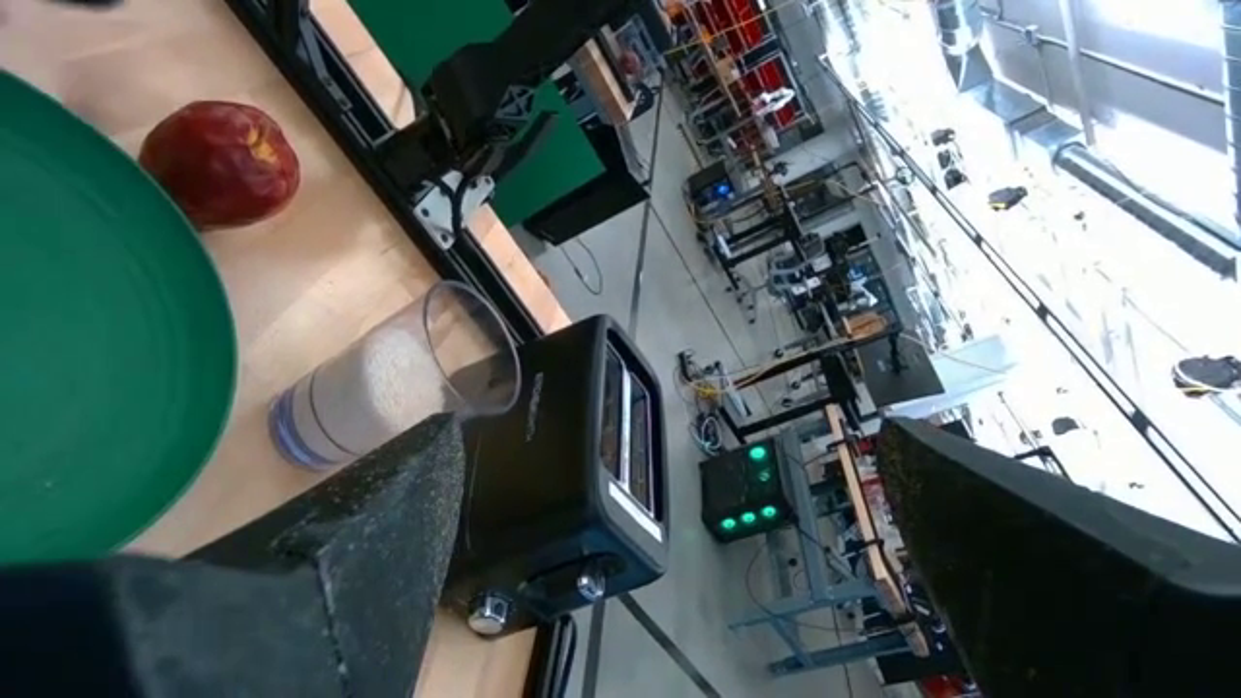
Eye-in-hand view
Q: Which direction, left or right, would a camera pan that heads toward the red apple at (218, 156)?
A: Left
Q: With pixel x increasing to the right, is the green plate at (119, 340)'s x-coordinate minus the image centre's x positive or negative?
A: Negative
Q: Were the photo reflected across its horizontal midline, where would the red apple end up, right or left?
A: Left
